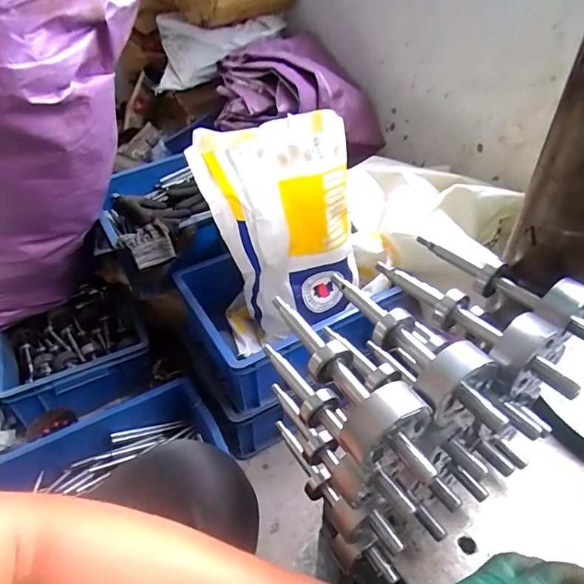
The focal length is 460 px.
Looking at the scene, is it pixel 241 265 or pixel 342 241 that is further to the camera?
pixel 241 265

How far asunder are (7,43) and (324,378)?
2.145 feet

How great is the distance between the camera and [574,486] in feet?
1.397

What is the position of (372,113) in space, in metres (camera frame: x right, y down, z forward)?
(0.210, -0.468, 1.202)

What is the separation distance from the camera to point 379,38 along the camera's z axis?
1.143m

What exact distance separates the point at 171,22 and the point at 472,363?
49.74 inches

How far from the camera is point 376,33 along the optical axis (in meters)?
1.131

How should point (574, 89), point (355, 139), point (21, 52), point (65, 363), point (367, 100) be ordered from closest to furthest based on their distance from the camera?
point (574, 89) → point (21, 52) → point (65, 363) → point (355, 139) → point (367, 100)

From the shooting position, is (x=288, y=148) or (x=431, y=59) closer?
(x=288, y=148)

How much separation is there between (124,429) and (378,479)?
0.681 meters

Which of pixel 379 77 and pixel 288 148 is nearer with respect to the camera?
pixel 288 148

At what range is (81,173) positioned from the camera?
742 millimetres

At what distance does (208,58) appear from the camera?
4.278ft

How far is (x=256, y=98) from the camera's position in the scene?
1114mm

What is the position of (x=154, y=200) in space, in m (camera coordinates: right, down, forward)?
(-0.299, -0.199, 0.999)

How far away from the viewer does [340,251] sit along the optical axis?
80.1cm

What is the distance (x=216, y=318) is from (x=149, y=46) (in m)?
0.949

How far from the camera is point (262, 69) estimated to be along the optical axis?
3.445ft

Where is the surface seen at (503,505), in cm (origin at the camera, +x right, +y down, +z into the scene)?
(19.3, 19.4, 41.7)

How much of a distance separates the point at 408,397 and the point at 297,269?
1.840 ft

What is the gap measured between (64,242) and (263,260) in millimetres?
370

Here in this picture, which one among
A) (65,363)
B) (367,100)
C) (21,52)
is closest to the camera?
(21,52)

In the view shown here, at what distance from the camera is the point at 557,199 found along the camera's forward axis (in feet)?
1.010
